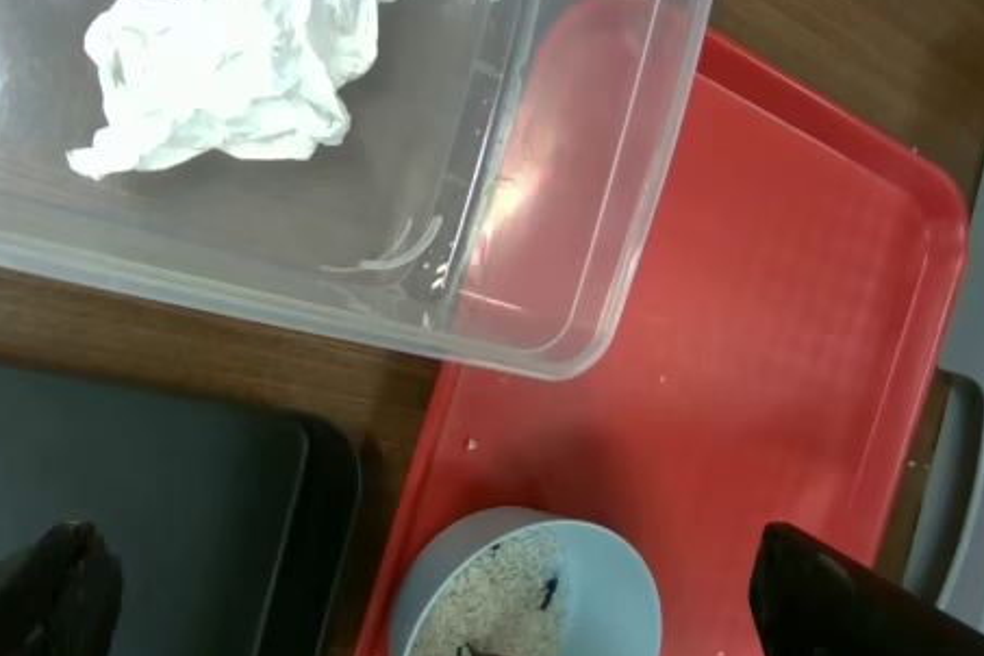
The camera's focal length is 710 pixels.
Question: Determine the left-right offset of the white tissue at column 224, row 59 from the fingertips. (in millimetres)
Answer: 64mm left.

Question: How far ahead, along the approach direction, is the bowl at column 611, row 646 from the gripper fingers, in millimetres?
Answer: 148mm.

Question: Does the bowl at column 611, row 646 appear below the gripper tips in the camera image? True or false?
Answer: True.

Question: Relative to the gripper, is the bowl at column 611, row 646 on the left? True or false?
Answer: False.

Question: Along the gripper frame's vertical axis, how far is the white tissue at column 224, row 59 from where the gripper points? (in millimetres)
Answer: 47mm up.

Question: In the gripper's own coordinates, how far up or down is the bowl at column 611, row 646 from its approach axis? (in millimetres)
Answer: 203mm down.

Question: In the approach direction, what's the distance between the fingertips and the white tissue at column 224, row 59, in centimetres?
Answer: 15.5cm.

